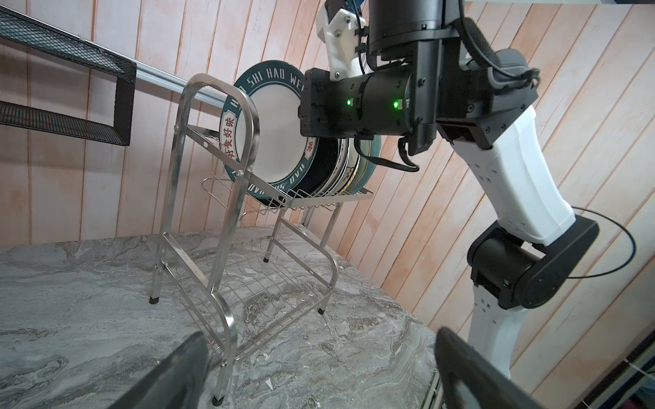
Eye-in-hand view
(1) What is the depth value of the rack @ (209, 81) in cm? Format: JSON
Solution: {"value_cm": 30.6}
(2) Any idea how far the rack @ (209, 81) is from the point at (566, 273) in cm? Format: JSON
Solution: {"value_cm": 52.5}
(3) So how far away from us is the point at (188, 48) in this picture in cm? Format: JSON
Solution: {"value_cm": 53.9}
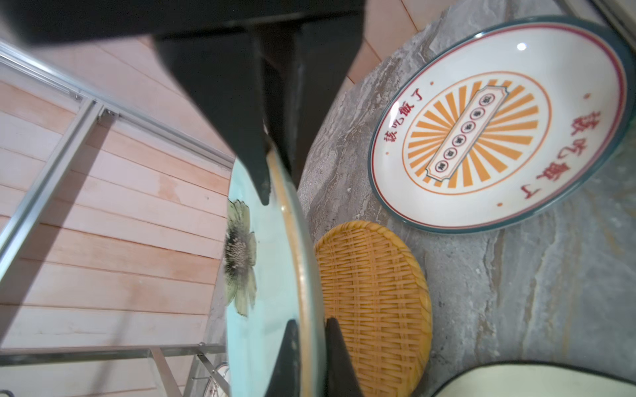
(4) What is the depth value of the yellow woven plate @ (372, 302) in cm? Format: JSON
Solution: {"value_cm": 24.0}
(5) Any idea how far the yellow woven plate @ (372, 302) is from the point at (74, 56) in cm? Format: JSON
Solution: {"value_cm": 72.2}
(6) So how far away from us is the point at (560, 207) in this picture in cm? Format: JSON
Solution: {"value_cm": 16.4}
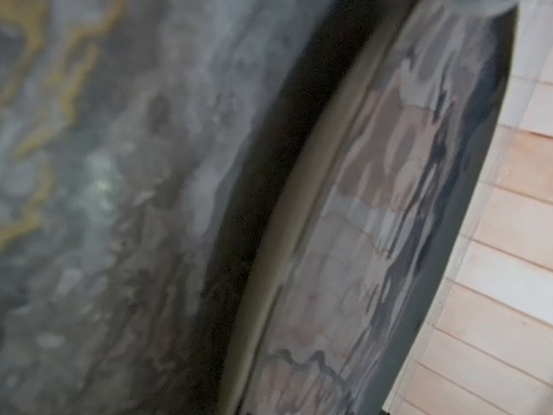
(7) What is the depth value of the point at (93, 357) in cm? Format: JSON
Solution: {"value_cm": 5.7}
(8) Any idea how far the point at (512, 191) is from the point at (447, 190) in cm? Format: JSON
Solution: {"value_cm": 41.6}
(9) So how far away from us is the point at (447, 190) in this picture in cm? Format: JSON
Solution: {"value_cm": 15.8}
